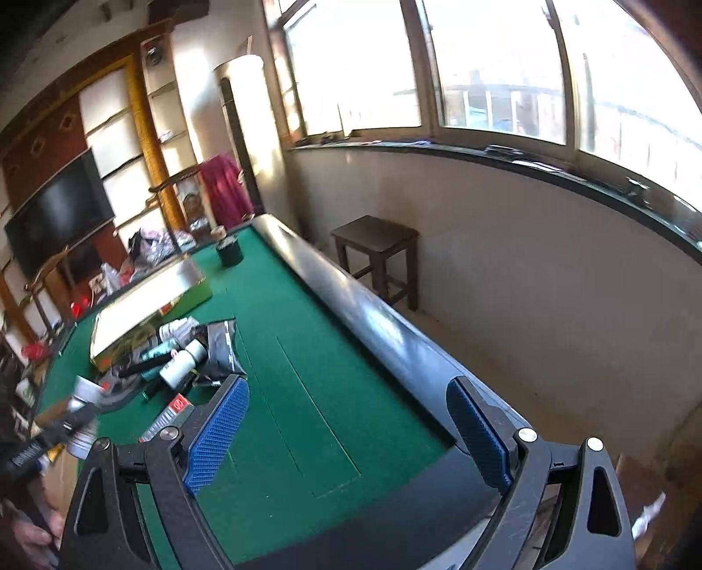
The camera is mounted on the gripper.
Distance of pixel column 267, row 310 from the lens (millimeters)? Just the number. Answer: 429
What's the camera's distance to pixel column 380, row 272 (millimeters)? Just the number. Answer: 1132
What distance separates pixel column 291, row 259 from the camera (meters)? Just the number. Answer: 0.536
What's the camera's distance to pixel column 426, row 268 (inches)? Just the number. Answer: 47.4
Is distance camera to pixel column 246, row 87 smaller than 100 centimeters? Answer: no
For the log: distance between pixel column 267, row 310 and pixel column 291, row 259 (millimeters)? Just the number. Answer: 148
